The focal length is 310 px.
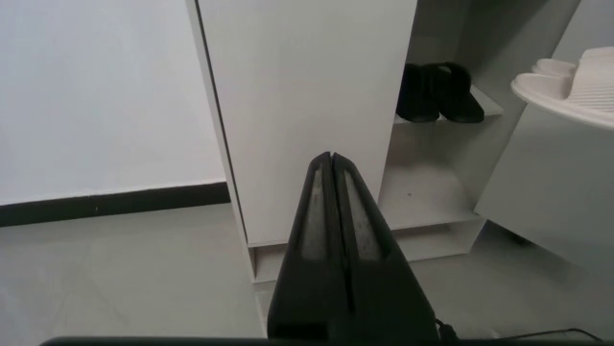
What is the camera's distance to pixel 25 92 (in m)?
0.674

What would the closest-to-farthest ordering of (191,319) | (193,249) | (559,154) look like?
(559,154), (191,319), (193,249)

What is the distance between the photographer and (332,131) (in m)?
0.543

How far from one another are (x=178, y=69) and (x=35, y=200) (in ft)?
1.923

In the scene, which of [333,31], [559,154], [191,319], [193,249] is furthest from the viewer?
[193,249]

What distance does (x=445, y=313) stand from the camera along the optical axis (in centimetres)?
75.5

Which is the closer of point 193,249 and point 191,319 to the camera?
point 191,319

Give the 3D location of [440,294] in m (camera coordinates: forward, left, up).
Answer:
(0.790, -0.341, -0.298)

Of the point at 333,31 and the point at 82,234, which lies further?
the point at 82,234

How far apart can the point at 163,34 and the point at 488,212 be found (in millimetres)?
836

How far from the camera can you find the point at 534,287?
0.817 meters

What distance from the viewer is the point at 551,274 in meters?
0.847

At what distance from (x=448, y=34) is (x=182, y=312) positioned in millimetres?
961

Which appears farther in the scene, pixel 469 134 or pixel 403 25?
pixel 469 134

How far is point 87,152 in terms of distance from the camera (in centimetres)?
79.6

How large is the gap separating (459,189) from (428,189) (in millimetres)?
82

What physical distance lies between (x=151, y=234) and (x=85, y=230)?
19.3 centimetres

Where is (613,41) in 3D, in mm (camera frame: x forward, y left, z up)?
(474, -468, 207)

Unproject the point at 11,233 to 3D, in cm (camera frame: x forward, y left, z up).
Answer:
(87.4, 83.9, -15.8)

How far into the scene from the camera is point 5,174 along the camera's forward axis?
0.798m

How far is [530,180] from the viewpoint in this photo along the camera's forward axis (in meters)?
0.646

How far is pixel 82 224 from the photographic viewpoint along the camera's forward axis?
0.902 meters

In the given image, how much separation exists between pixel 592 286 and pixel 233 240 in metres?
0.978
